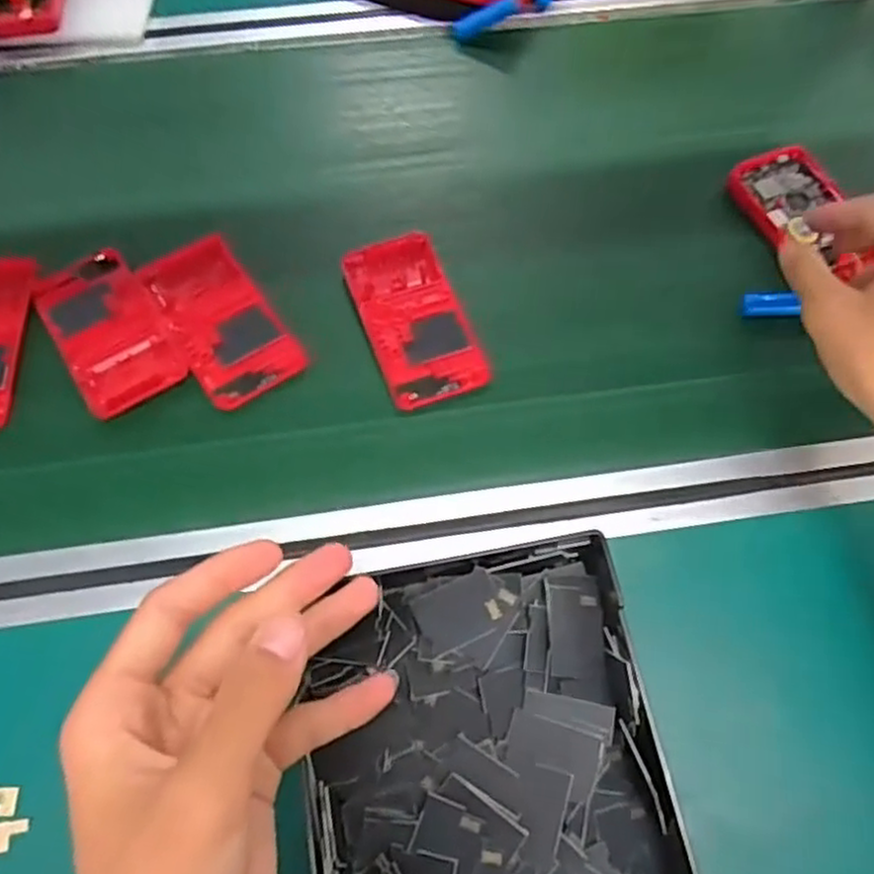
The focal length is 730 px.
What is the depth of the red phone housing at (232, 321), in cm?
47.0
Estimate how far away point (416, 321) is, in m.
0.468
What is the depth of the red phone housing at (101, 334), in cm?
46.6
